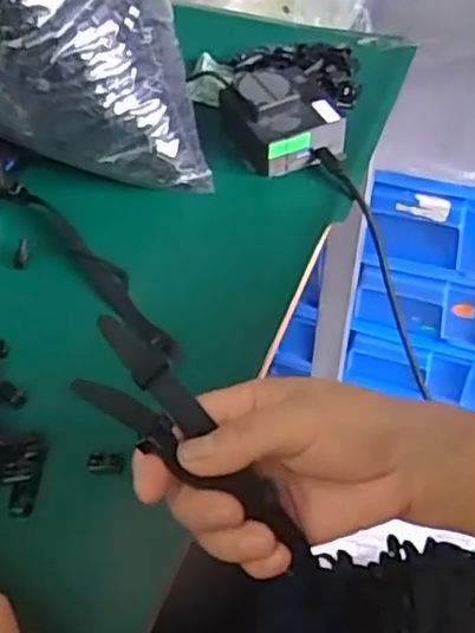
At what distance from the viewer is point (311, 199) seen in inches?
20.74

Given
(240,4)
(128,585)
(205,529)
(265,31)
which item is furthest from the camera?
(240,4)

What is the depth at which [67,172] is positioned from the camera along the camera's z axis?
1.716ft

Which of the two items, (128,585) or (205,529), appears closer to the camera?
(205,529)

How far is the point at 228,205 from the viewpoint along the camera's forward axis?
1.731 feet

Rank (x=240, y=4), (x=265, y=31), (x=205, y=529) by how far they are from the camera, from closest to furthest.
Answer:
(x=205, y=529)
(x=265, y=31)
(x=240, y=4)

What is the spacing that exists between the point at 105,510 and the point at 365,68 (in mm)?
444

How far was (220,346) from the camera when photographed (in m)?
0.58

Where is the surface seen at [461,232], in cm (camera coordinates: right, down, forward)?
(26.7, -10.1, 84.1)

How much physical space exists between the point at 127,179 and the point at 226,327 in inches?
5.55

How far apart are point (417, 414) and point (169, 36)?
0.33 metres

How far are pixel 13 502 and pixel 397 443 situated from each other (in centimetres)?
19.3

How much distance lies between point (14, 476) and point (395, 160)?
860mm

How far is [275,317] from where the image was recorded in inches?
22.48

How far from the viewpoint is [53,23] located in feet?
1.41

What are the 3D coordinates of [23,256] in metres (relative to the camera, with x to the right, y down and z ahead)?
(-0.140, -0.041, 0.478)

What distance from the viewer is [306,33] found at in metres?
0.65

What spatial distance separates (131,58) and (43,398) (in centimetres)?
22.7

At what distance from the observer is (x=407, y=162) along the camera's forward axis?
42.81 inches

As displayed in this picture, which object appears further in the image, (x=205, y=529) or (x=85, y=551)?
(x=85, y=551)

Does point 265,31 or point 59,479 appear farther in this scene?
point 265,31

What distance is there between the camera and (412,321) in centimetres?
101.5

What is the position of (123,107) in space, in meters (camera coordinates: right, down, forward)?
(-0.075, -0.139, 0.474)
